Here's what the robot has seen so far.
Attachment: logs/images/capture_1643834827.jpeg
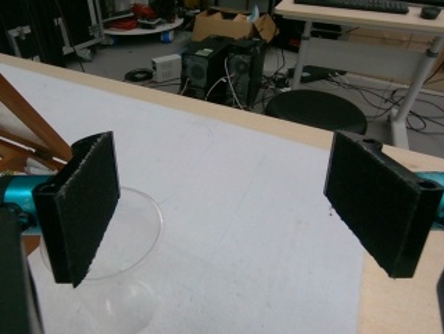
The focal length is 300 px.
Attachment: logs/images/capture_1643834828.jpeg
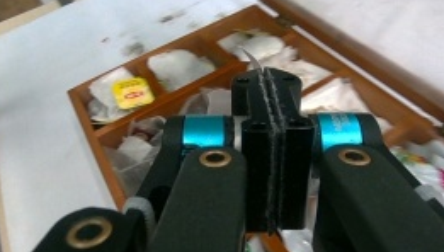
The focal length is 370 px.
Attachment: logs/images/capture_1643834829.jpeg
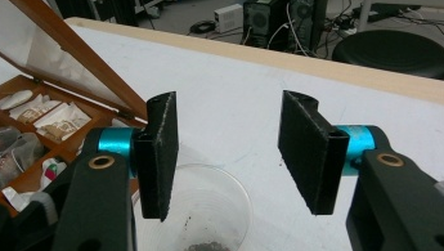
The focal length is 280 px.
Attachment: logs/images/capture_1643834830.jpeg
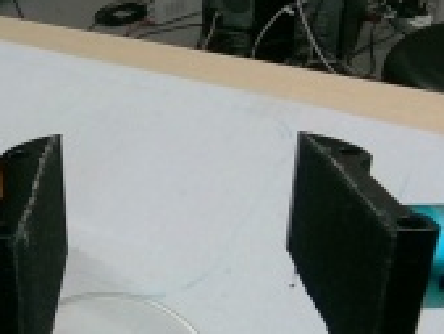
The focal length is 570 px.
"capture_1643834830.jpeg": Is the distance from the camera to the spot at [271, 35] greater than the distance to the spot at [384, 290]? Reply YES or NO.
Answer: YES.
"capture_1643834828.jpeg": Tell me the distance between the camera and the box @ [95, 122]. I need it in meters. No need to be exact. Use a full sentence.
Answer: Seen from the camera, the box @ [95, 122] lies at a depth of 0.3m.
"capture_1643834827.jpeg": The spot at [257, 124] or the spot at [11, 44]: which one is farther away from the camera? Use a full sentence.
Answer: In terms of distance to the camera, between the spot at [257, 124] and the spot at [11, 44] the larger belongs to the spot at [11, 44].
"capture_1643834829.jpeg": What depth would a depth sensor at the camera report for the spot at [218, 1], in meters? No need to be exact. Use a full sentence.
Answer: Judging by eye, the spot at [218, 1] is 2.7m from the camera.
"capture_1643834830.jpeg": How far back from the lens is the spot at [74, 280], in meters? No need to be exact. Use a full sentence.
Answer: The spot at [74, 280] sits 0.3m from the camera.
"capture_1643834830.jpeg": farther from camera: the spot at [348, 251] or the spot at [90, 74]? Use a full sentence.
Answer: Measured from the camera, the farther of the spot at [348, 251] and the spot at [90, 74] is the spot at [90, 74].
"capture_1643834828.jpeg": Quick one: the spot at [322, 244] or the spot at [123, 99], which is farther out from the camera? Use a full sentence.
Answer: Of the pair the spot at [123, 99] and the spot at [322, 244], the one farther out is the spot at [123, 99].
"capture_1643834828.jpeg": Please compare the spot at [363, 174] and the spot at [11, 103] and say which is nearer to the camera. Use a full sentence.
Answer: Of the spot at [363, 174] and the spot at [11, 103], the camera is closer to the spot at [363, 174].
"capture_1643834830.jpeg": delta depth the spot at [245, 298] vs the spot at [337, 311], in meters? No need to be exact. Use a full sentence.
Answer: The depth of the spot at [245, 298] exceeds that of the spot at [337, 311] by 0.2m.
